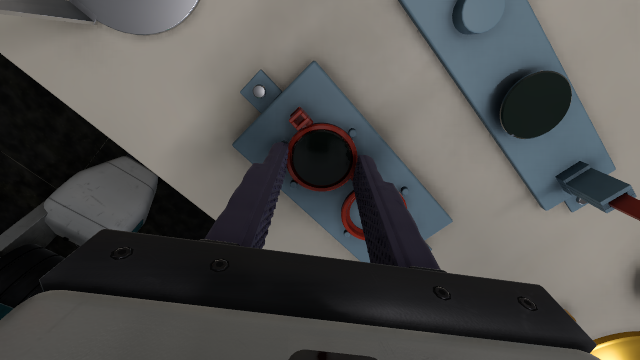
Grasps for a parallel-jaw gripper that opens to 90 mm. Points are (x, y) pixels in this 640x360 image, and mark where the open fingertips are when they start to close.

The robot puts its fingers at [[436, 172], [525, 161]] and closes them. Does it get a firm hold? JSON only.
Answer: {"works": false, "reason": "misses"}

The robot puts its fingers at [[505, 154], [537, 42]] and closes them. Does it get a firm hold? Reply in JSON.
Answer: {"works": true}

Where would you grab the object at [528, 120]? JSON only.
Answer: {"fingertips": [[501, 147], [547, 52]]}

